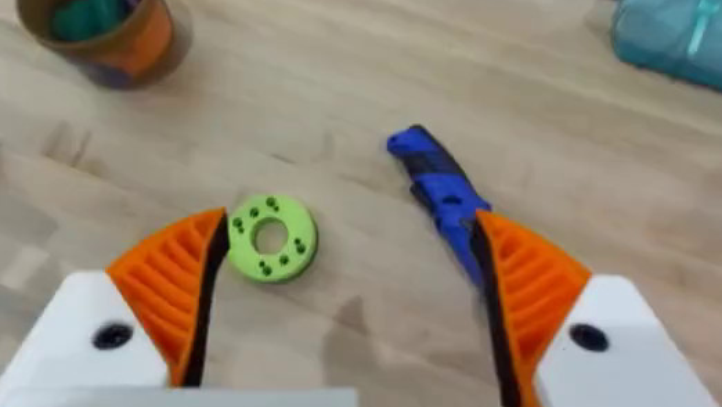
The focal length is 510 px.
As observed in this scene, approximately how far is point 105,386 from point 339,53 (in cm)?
51.1

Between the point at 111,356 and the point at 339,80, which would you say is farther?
the point at 339,80

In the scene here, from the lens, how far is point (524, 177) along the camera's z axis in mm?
527

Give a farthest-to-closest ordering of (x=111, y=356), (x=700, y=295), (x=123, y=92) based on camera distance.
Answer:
(x=123, y=92) > (x=700, y=295) > (x=111, y=356)

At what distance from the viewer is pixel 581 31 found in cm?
57.7

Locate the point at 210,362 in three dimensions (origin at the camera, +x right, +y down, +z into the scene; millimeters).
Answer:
(-143, 150, 477)

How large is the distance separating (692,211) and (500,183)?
18.7 cm

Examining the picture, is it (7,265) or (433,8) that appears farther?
(433,8)

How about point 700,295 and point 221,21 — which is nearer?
point 700,295

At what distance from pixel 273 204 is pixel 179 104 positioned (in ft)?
0.549

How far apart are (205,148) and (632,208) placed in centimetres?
44.4

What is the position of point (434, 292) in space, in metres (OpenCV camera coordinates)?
(0.071, 0.086, 0.494)

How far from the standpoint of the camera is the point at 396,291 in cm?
49.4

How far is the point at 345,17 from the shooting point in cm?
58.8

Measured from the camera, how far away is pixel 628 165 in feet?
1.736

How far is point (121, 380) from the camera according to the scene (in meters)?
0.112

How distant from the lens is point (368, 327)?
485 mm

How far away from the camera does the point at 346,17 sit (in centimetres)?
58.8

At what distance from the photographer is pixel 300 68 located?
56.9 centimetres

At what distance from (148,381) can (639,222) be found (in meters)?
0.513

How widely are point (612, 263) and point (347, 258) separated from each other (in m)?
0.255

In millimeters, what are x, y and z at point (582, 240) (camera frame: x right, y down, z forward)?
(217, 36, 507)

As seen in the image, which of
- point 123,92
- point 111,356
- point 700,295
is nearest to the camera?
point 111,356
